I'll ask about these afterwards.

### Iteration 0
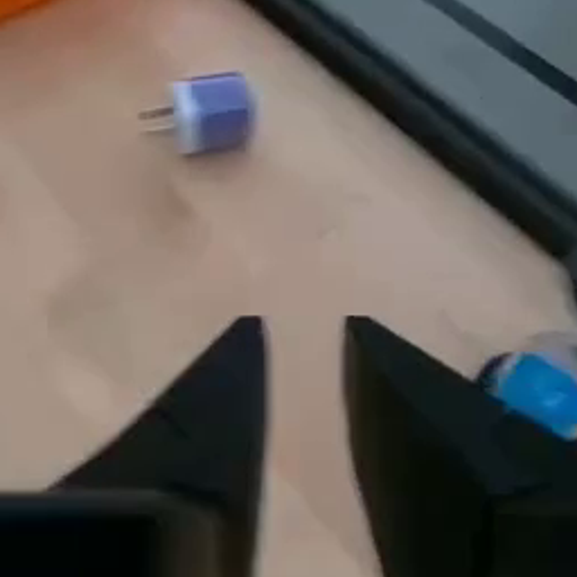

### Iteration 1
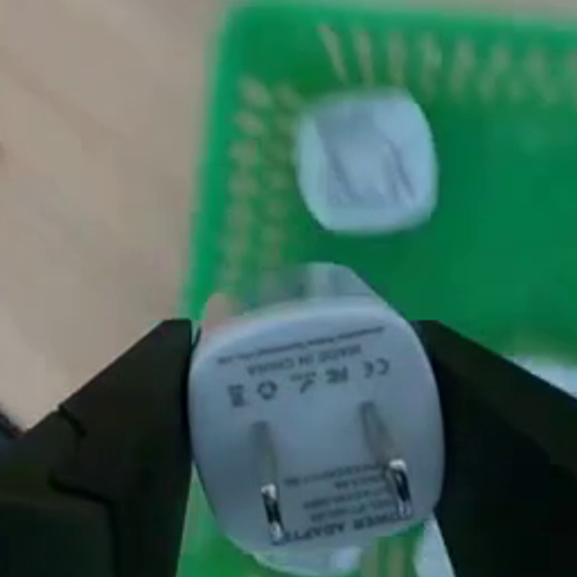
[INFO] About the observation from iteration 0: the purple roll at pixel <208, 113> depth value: 32.9 centimetres
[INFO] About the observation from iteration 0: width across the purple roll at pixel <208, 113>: 3.5 centimetres
